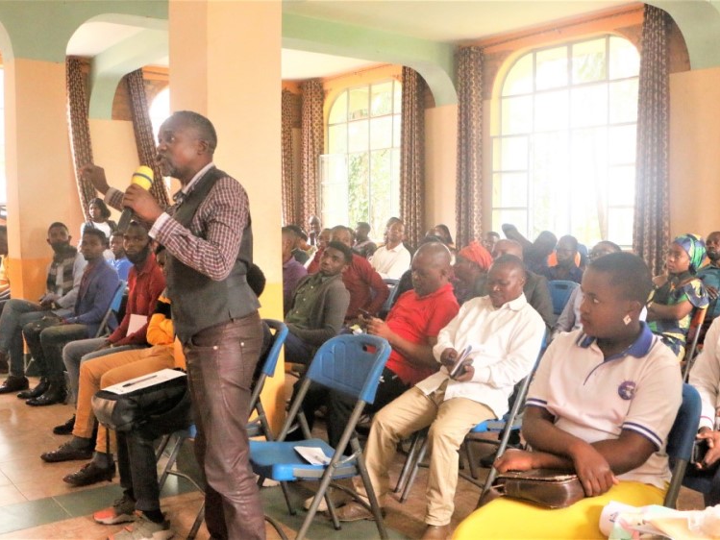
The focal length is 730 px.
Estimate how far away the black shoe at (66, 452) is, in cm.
396.1
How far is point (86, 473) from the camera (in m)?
3.63
